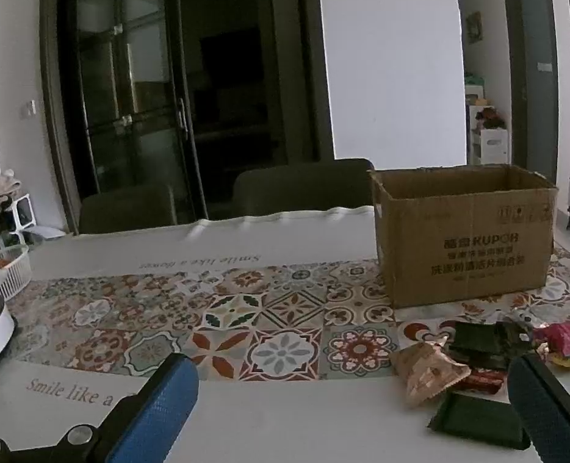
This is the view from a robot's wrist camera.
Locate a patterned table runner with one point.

(235, 324)

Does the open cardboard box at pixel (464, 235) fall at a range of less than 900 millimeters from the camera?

yes

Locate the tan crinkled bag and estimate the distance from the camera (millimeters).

(428, 373), 310 millimeters

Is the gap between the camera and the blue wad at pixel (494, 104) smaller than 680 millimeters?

not in the image

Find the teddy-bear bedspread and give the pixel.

no teddy-bear bedspread in view

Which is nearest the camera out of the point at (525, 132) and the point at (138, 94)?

point at (138, 94)

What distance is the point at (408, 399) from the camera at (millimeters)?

305

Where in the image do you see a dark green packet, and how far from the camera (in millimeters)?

(476, 421), 263 millimeters

